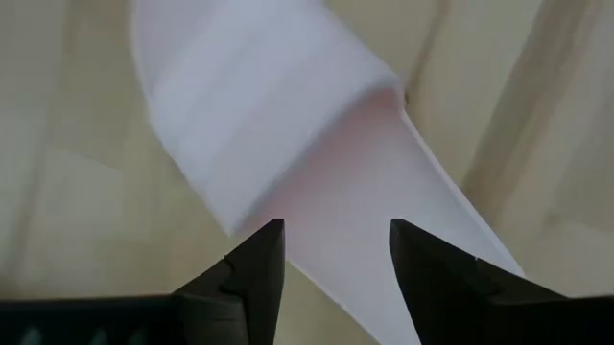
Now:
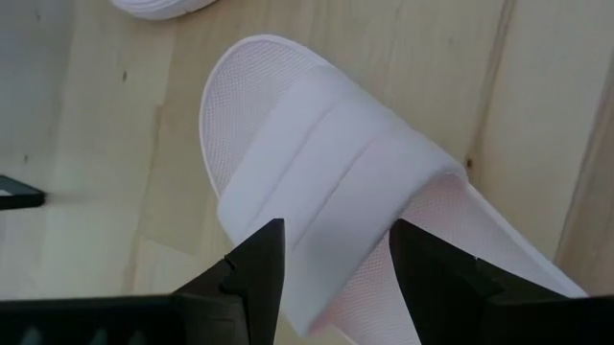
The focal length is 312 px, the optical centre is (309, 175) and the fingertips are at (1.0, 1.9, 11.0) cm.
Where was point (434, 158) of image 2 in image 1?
[372, 67]
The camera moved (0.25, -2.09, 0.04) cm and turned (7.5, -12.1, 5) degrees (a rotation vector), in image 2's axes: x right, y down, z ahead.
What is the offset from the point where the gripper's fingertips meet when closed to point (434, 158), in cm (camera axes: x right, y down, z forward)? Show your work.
Match in image 1: (372, 67)
Lens distortion: small
With the camera's turn undone = (372, 67) rotated by (-7.5, 12.1, -5) degrees = (432, 98)
Shift in y = 98 - 158 = -60 px
Pixels from centre = 98 - 175 = -77 px
Depth = (focal length * move down - pixels from centre * move ahead) / shift = (312 * (-2.09) - (-77) * 0.04) / (-60) = (-652.08 - (-3.08)) / (-60) = -649 / (-60) = 10.8 cm
Right of the camera = (x - centre x) * depth / focal length = (434 - 309) * 10.8 / 312 = 4.3 cm
Down from the camera = (y - centre y) * depth / focal length = (158 - 175) * 10.8 / 312 = -0.6 cm
From the fingertips = (right, down, depth) - fingertips = (4.3, -0.6, 10.8) - (1.0, 1.9, 11.0) = (3.3, -2.5, -0.2) cm
Would the fingertips close on that exact spot? no
